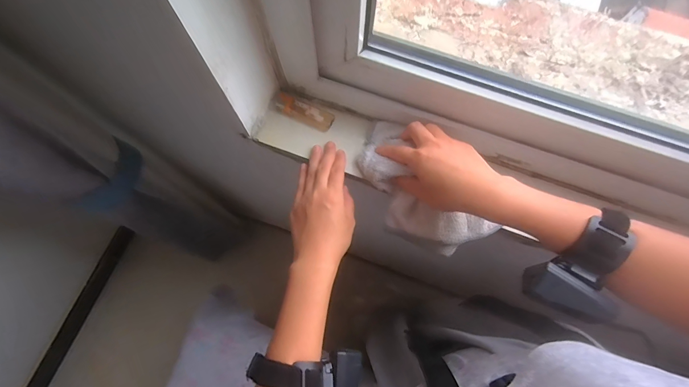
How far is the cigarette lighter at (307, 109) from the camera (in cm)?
45.3
